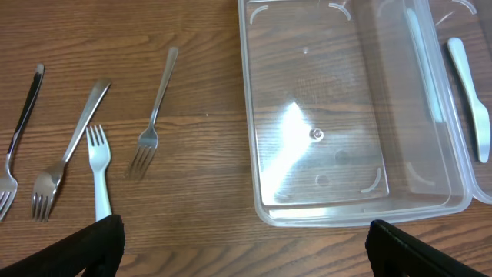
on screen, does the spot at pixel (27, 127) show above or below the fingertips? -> above
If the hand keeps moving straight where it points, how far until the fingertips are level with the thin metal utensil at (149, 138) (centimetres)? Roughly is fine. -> 21
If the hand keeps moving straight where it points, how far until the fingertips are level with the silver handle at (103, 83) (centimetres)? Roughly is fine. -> 25
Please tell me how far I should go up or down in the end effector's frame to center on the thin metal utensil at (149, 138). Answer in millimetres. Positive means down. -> 63
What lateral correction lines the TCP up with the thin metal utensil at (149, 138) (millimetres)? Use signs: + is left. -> 120
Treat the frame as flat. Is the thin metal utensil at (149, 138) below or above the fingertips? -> above
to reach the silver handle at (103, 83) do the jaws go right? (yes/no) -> no
